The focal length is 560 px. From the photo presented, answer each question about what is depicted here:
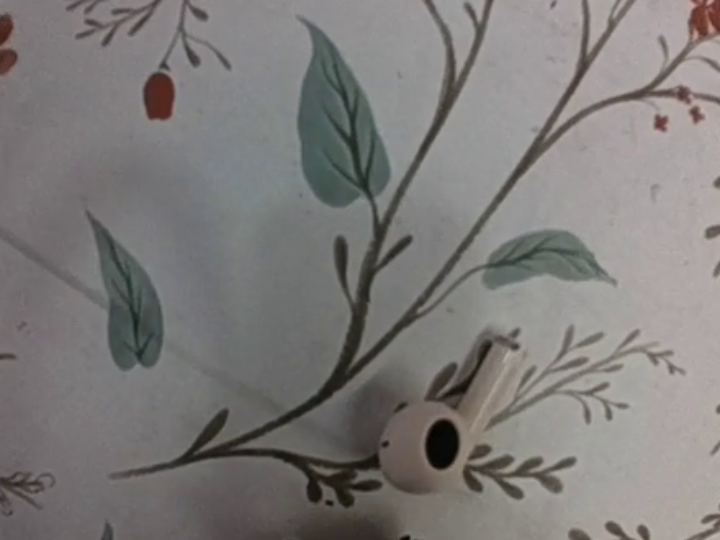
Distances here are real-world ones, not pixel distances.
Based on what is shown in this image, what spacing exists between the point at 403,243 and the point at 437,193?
0.033ft

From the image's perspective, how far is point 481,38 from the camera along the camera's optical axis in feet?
0.30

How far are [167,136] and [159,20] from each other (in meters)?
0.02

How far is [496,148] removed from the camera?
94mm

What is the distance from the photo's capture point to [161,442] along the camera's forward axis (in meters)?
0.09

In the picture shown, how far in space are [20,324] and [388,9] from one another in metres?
0.08

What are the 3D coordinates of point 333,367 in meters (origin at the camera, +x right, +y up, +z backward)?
(-0.005, -0.016, -0.092)

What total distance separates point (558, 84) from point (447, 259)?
0.04m

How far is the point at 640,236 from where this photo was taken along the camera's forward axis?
99mm

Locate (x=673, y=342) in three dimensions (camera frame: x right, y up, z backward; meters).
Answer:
(0.064, -0.015, -0.102)

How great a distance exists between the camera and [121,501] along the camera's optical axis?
0.09m

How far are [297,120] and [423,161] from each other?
22 mm

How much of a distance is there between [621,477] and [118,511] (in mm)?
99

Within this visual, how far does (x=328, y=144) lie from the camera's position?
90 mm

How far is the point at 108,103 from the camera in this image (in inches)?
3.32

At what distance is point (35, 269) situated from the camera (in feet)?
0.28

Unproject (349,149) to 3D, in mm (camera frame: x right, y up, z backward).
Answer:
(-2, 20, -90)

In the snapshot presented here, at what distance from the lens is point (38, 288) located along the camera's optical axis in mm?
85
